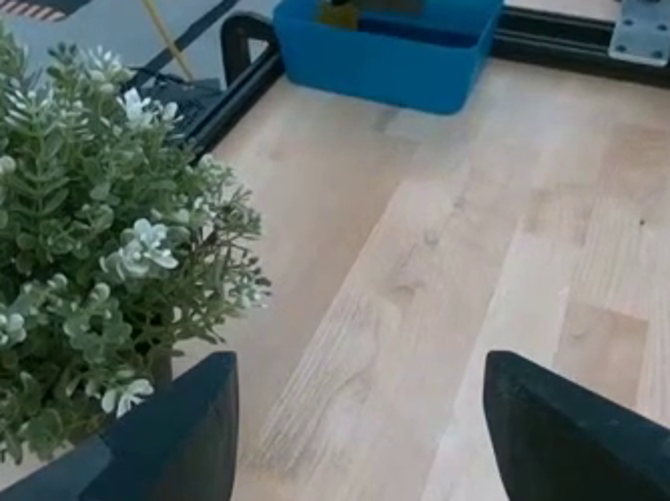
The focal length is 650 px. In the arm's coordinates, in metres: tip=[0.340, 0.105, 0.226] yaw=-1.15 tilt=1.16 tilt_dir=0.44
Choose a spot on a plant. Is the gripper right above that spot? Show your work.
Plant: pixel (23, 253)
Going straight down, the gripper lands: below the picture
Gap right in the picture ~ -0.112 m
Gap up in the picture ~ 0.102 m
Picture right, in the arm's axes = (cos(yaw), sin(yaw)) = (cos(-1.15), sin(-1.15)) = (0.408, -0.913)
Picture up, in the arm's axes = (-sin(yaw), cos(yaw)) = (0.913, 0.408)
Move = gap right * picture right + gap up * picture up = -0.112 * (0.408, -0.913) + 0.102 * (0.913, 0.408) = (0.047, 0.144) m
Target = tip + move = (0.340, 0.105) + (0.047, 0.144) = (0.387, 0.249) m
Distance to move = sqrt(0.047**2 + 0.144**2) = 0.151 m
Lined up (within 0.02 m)? 0.151 >= 0.02, so no
